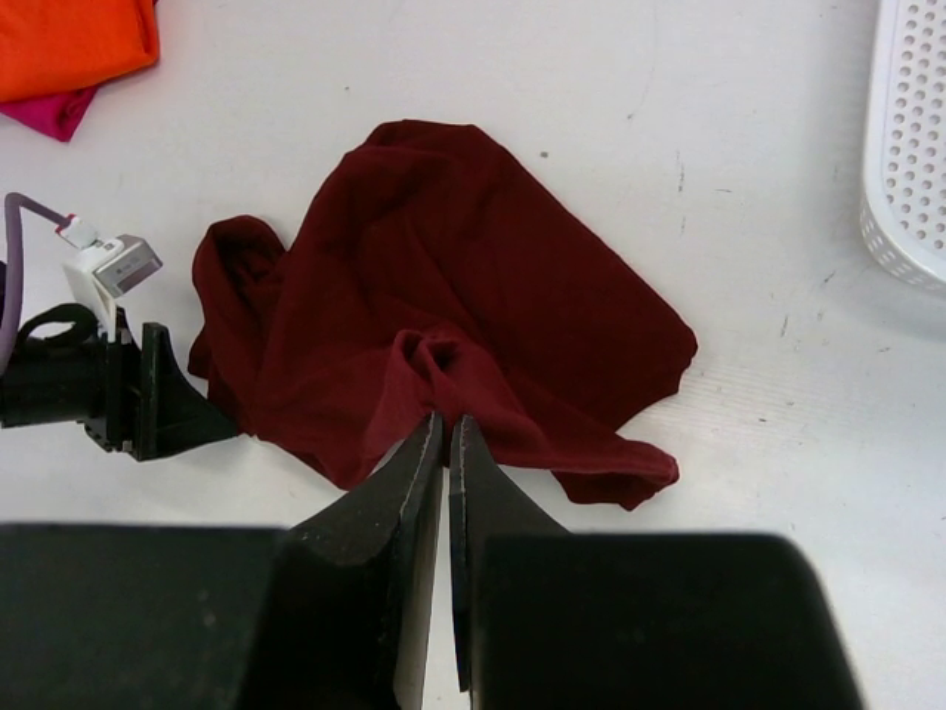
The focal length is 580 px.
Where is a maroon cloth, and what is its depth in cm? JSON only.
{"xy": [438, 284], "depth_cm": 47.5}
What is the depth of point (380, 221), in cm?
48.3
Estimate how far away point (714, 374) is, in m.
0.419
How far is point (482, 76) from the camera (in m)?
0.506
